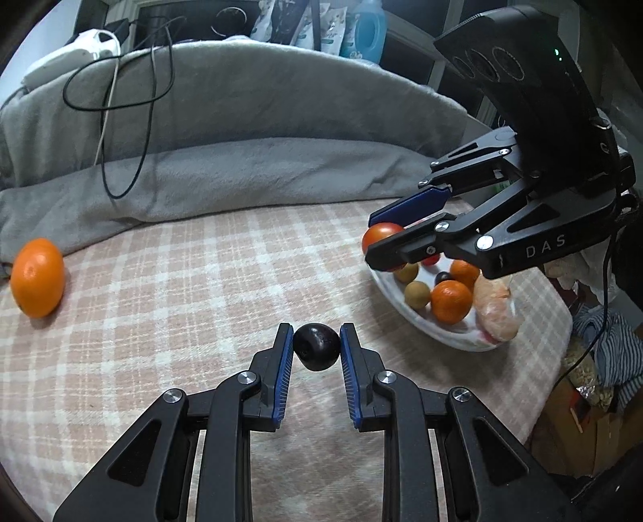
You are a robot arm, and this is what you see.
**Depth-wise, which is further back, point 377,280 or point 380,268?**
point 377,280

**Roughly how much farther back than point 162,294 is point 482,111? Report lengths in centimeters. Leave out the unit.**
114.1

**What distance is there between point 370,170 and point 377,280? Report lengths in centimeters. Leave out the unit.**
21.6

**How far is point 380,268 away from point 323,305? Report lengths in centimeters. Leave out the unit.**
7.8

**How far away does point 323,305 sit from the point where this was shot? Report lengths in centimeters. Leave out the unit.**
20.2

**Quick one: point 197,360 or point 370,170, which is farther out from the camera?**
point 370,170

